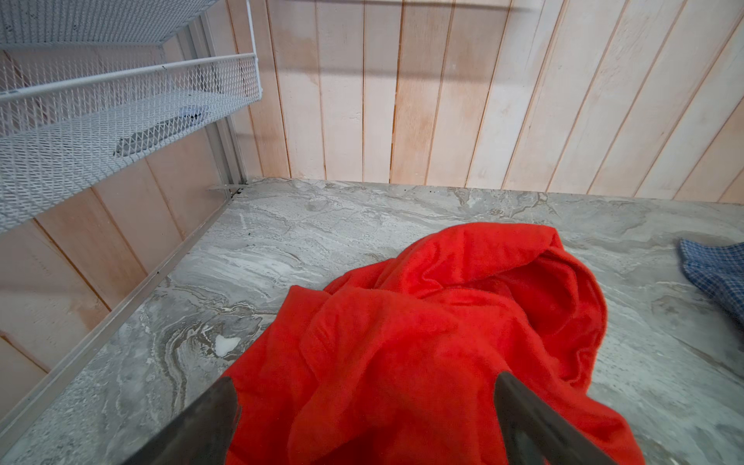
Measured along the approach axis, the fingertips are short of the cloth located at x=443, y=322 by 1.5 in.
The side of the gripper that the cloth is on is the right.
